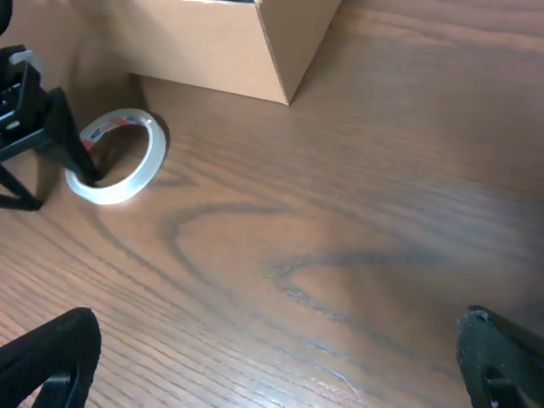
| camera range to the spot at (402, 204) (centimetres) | 25 |
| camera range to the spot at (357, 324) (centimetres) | 23 |
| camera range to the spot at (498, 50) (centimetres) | 29 |
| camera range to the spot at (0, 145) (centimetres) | 25 |
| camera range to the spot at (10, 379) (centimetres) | 7 |
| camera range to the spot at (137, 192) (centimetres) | 32 |
